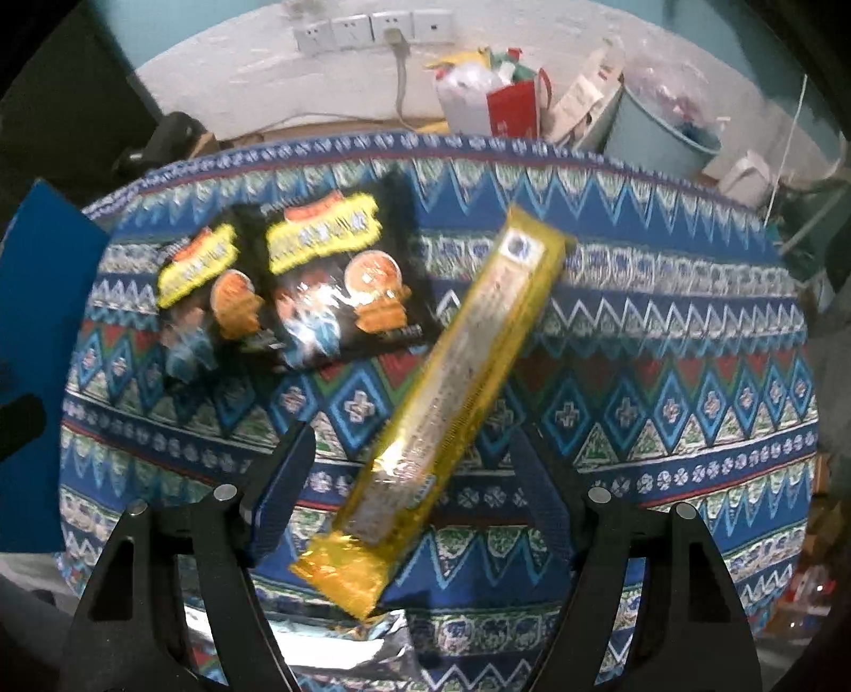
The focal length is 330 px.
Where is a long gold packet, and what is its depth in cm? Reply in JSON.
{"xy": [350, 563], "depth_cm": 11.6}
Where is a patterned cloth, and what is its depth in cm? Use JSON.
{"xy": [663, 371], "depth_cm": 15.1}
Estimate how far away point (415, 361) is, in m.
0.17
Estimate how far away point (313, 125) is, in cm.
71.3
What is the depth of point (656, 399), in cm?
14.8
